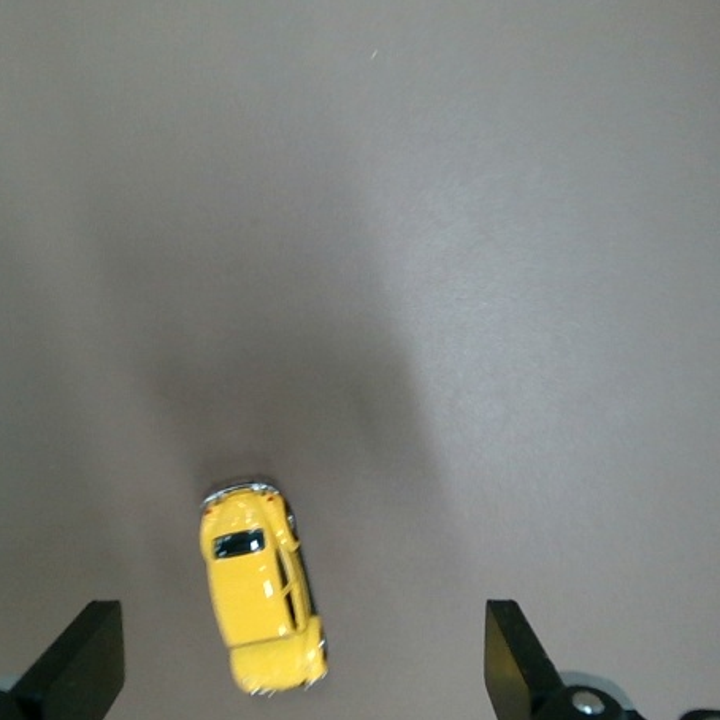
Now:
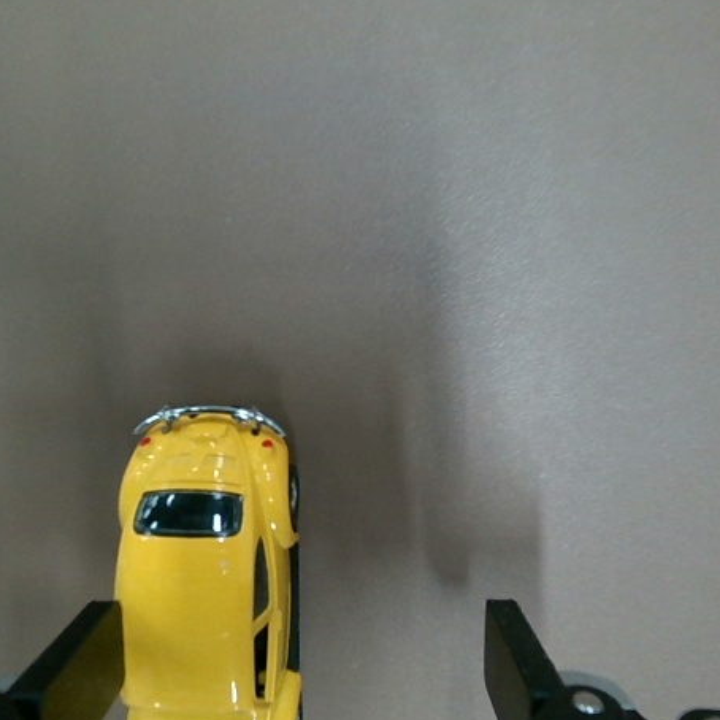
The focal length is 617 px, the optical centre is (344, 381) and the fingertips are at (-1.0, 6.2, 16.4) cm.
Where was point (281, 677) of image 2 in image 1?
[307, 618]
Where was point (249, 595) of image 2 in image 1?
[277, 578]
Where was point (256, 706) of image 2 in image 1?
[295, 634]
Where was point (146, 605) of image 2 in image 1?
[227, 594]
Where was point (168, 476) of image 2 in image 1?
[223, 528]
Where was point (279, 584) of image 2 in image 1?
[294, 569]
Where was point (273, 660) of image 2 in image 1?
[299, 609]
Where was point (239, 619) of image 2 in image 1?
[274, 592]
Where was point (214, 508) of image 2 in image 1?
[250, 538]
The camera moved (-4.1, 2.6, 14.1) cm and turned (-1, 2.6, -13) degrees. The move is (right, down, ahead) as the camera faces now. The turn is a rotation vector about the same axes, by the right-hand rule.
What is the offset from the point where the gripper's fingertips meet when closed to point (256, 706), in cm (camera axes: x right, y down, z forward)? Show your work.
In image 1: (295, 634)
Lens distortion: small
With the camera's turn undone = (295, 634) rotated by (1, -2.6, 13) degrees = (213, 603)
Parallax in y = 603 - 706 = -103 px
Pixels from centre = 603 - 381 = 222 px
Depth = (focal length * move down - pixels from centre * move ahead) / parallax = (617 * 2.6 - 222 * 14.1) / (-103) = (1604.2 - 3130.2) / (-103) = -1526 / (-103) = 14.8 cm
Right of the camera = (x - centre x) * depth / focal length = (256 - 344) * 14.8 / 617 = -2.1 cm
Down from the camera = (y - centre y) * depth / focal length = (706 - 381) * 14.8 / 617 = 7.8 cm
Offset = (right, down, depth) - fingertips = (-2.1, 7.8, 14.8) - (-1.0, 6.2, 16.4) = (-1.1, 1.6, -1.6) cm
Between the fingers? maybe
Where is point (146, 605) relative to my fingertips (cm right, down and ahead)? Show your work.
In image 1: (227, 594)
Lens distortion: small
With the camera's turn undone = (227, 594) rotated by (1, -2.6, 13) degrees = (154, 549)
Parallax in y = 549 - 605 = -56 px
Pixels from centre = 549 - 381 = 168 px
Depth = (focal length * move down - pixels from centre * move ahead) / parallax = (617 * 2.6 - 168 * 14.1) / (-56) = (1604.2 - 2368.8) / (-56) = -764.6 / (-56) = 13.7 cm
Right of the camera = (x - centre x) * depth / focal length = (146 - 344) * 13.7 / 617 = -4.4 cm
Down from the camera = (y - centre y) * depth / focal length = (605 - 381) * 13.7 / 617 = 5.0 cm
Offset = (right, down, depth) - fingertips = (-4.4, 5.0, 13.7) - (-1.0, 6.2, 16.4) = (-3.4, -1.2, -2.7) cm
Between the fingers? maybe
